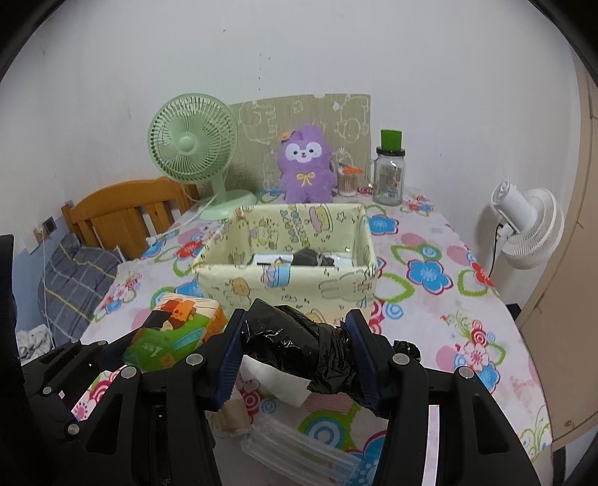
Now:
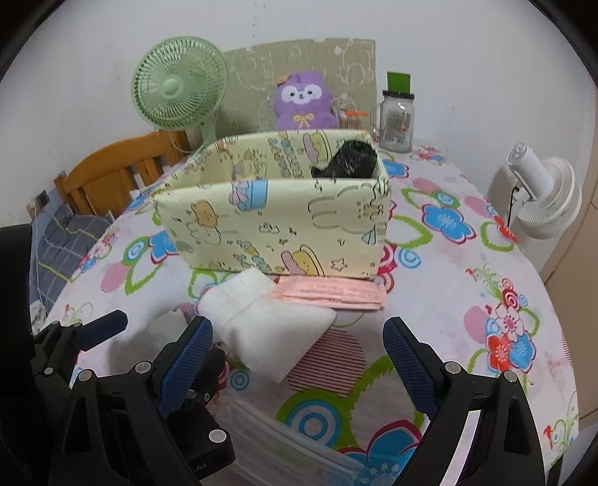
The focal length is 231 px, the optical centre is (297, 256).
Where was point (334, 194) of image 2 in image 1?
[337, 278]
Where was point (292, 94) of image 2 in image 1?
[295, 152]
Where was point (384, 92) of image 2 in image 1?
[377, 150]
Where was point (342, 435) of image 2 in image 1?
[345, 441]
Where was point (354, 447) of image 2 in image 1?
[353, 449]
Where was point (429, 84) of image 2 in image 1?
[419, 134]
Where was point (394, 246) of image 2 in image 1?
[382, 301]
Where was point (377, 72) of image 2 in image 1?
[372, 126]
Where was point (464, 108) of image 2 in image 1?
[451, 154]
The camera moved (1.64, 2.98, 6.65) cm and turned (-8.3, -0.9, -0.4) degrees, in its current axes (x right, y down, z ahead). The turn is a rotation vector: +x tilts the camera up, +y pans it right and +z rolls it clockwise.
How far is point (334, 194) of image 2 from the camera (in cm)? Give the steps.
Same point in image 1: (337, 278)
Lens distortion: small
Corrected for the turn = (337, 278) rotated by (8.3, 0.9, 0.4) degrees = (341, 245)
Parallax in y = 245 - 194 = 51 px
Pixels from centre = 245 - 256 = -11 px
Depth = (focal length * move down - pixels from centre * move ahead) / parallax = (231 * 2.98 - (-11) * 6.65) / 51 = (688.38 - (-73.15)) / 51 = 761.53 / 51 = 14.9 cm
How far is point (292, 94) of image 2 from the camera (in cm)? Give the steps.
Same point in image 1: (295, 152)
Lens distortion: too large to triangulate
Depth by eye: about 42.4 cm
